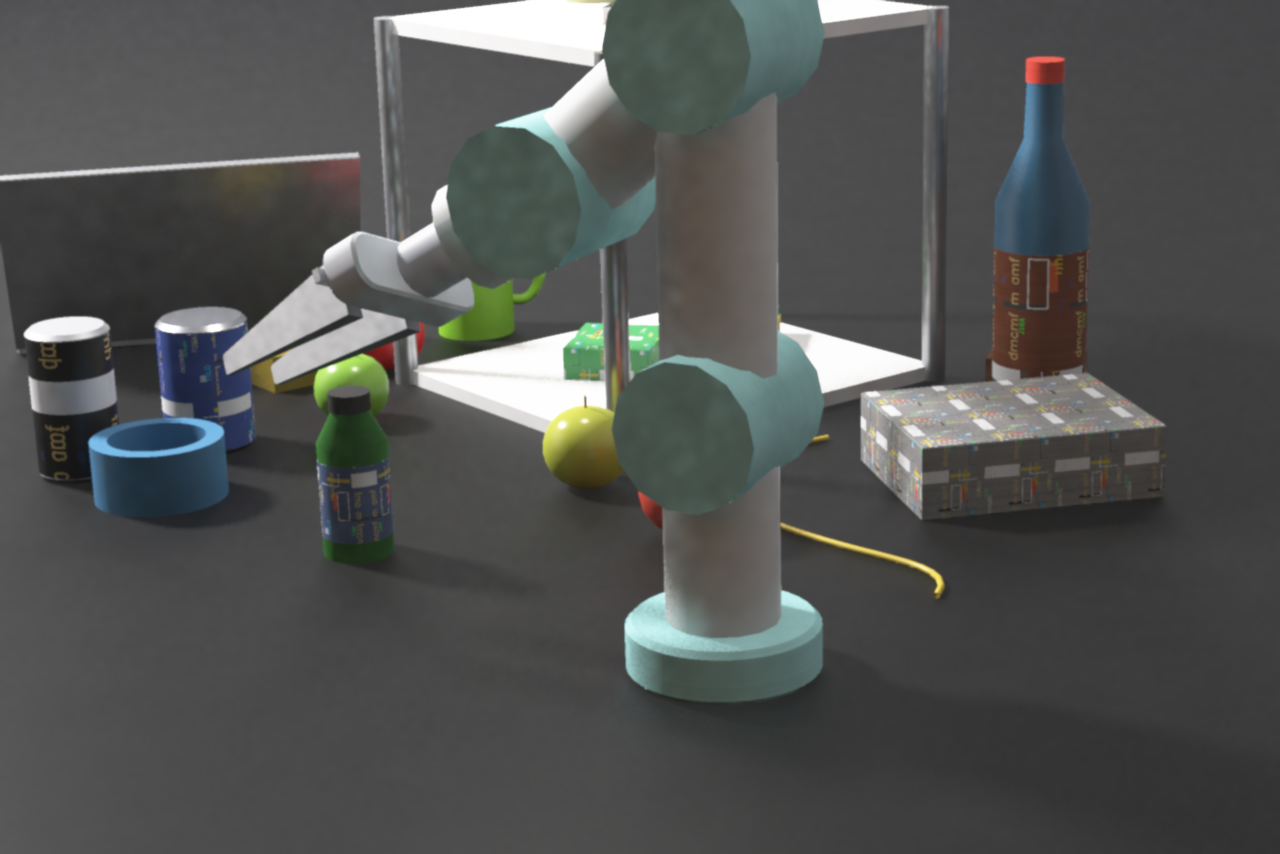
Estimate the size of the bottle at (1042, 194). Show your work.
Physical span ≈ 25.6 cm
Edge pixels: (1038, 376), (1046, 57)
Span in pixels = √((1046 - 1038)² + (376 - 57)²) = 319 px
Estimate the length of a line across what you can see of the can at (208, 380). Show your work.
Physical span ≈ 7.2 cm
Edge pixels: (160, 384), (250, 377)
Span in pixels = √((250 - 160)² + (384 - 377)²) = 90 px
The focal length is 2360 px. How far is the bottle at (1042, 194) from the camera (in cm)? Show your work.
Depth = focal length × physical span / span in pixels = 2360 × 25.6 / 319 = 189.4 cm
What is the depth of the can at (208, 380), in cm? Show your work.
Depth = focal length × physical span / span in pixels = 2360 × 7.2 / 90 = 188.8 cm
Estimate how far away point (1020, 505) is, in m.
1.746
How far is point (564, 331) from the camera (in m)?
2.295
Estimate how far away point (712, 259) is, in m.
1.364
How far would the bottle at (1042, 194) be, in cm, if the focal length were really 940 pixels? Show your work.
Depth = focal length × physical span / span in pixels = 940 × 25.6 / 319 = 75.4 cm
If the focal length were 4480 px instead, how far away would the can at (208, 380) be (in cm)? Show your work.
Depth = focal length × physical span / span in pixels = 4480 × 7.2 / 90 = 358.4 cm
